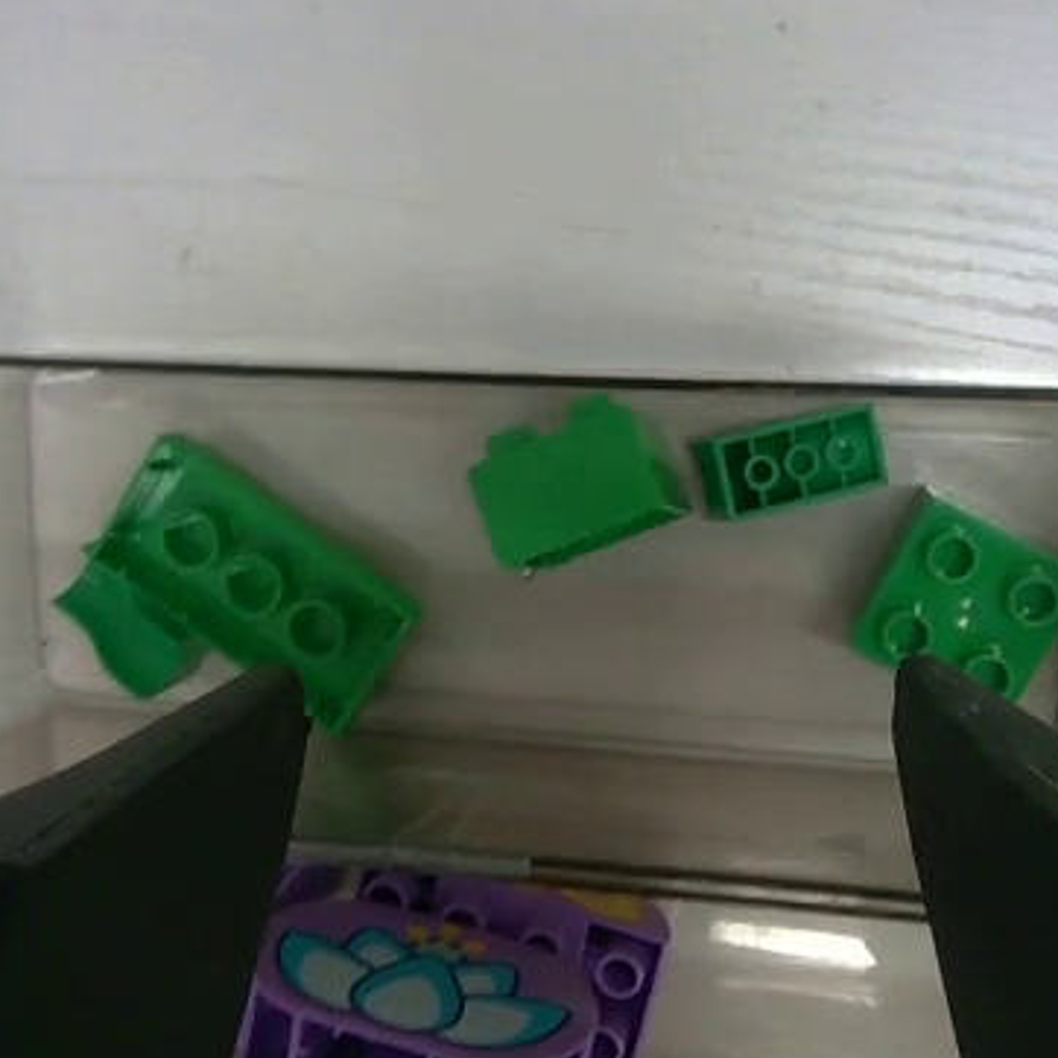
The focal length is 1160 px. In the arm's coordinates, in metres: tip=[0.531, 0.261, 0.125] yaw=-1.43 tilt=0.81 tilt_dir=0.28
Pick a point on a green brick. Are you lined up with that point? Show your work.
Green brick: pixel (790, 463)
Spot straight below the gripper: (676, 599)
Offset right in the picture ≈ 0.023 m
Offset up in the picture ≈ 0.028 m
Picture right, in the arm's axes = (cos(yaw), sin(yaw)) = (cos(-1.43), sin(-1.43)) = (0.140, -0.990)
Picture up, in the arm's axes = (-sin(yaw), cos(yaw)) = (0.990, 0.140)
Move = offset right × picture right + offset up × picture up = 0.023 × (0.140, -0.990) + 0.028 × (0.990, 0.140) = (0.031, -0.019) m
Goal = tip + move = (0.531, 0.261) + (0.031, -0.019) = (0.562, 0.242) m
Distance to move = √(0.031² + (-0.019)²) = 0.036 m
Lined up (within 0.02 m)? 0.036 ≥ 0.02, so no
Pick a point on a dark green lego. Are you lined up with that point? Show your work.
Dark green lego: pixel (206, 559)
Spot straight below the gripper: (676, 599)
Offset right in the picture ≈ -0.094 m
Offset up in the picture ≈ 0.010 m
Picture right, in the arm's axes = (cos(yaw), sin(yaw)) = (cos(-1.43), sin(-1.43)) = (0.140, -0.990)
Picture up, in the arm's axes = (-sin(yaw), cos(yaw)) = (0.990, 0.140)
Move = offset right × picture right + offset up × picture up = -0.094 × (0.140, -0.990) + 0.010 × (0.990, 0.140) = (-0.003, 0.094) m
Goal = tip + move = (0.531, 0.261) + (-0.003, 0.094) = (0.528, 0.355) m
Distance to move = √((-0.003)² + 0.094²) = 0.094 m
Lined up (within 0.02 m)? 0.094 ≥ 0.02, so no
